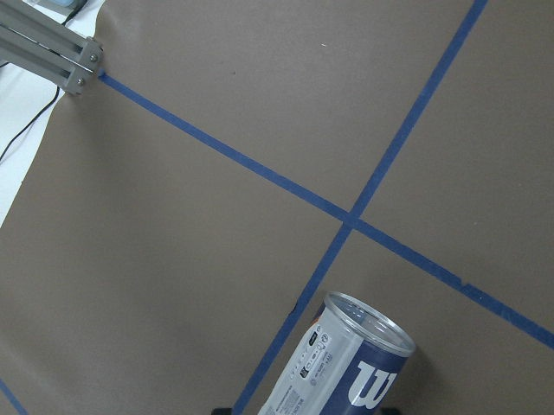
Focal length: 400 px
Pixel (194, 14) from pixel (76, 79), distance? In metres, please.
0.169
Pixel (158, 305) from pixel (449, 91), distance? In metres, please.
0.349
Pixel (553, 220) from pixel (442, 81), distance? In metres, please.
0.143
how far away is pixel (449, 91) from the camera in this shot
In metres, please.
0.343
So how far away from us is pixel (4, 93) in this picture? In metres, please.
0.674
Pixel (553, 220) and pixel (194, 14): how much farther off is the second one? In metres, please.
0.134
